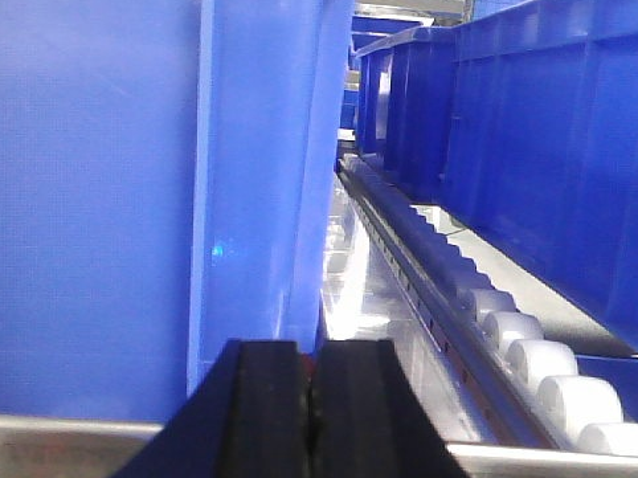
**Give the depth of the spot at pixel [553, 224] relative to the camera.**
38.4cm or so.

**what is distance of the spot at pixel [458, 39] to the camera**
56.4cm, roughly.

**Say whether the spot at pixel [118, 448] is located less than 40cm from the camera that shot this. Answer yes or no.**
Yes

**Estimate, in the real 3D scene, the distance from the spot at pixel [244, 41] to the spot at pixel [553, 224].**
It comes to 26.4cm.

